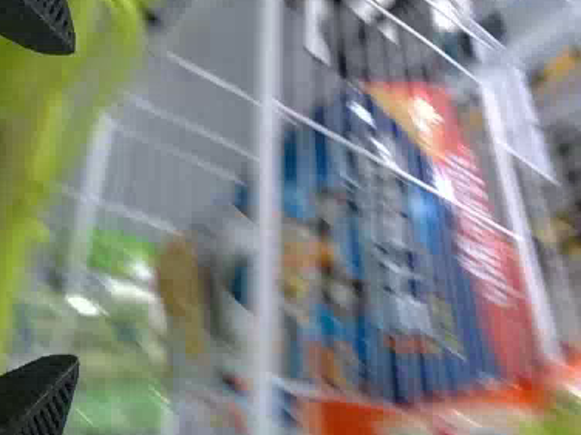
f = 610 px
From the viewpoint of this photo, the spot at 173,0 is 178.2 centimetres away.
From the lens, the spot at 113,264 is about 78.5 centimetres away.
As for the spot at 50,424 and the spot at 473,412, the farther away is the spot at 473,412.
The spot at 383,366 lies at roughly 41.8 centimetres from the camera.
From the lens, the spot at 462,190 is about 48.2 centimetres away.
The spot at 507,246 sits 47.2 centimetres from the camera.
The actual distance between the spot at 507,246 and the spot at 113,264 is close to 50.5 centimetres.
